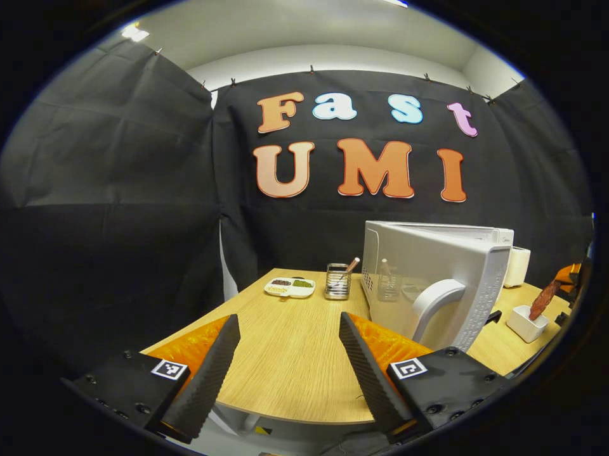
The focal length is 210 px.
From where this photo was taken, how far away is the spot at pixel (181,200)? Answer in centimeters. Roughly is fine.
Depth: 75 cm.

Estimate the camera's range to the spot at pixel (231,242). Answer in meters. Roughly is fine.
It's roughly 1.07 m from the lens.

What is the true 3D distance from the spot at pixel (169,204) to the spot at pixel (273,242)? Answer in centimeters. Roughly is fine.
Close to 56 cm.

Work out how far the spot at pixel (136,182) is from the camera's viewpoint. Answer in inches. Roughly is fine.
The depth is 21 in.

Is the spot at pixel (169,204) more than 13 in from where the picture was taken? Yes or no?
Yes

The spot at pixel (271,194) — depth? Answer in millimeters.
Somewhere near 1013 mm.

